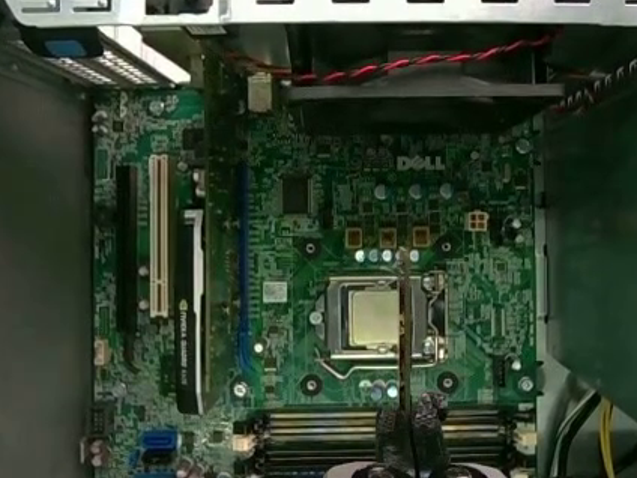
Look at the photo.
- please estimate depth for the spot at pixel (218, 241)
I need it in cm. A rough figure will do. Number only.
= 28
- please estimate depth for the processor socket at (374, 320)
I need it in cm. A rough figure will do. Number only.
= 32
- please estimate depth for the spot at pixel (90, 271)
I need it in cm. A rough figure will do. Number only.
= 34
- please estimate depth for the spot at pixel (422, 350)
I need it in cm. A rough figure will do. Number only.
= 33
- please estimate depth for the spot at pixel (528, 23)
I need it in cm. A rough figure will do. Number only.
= 17
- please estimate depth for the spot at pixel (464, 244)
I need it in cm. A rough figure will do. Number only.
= 33
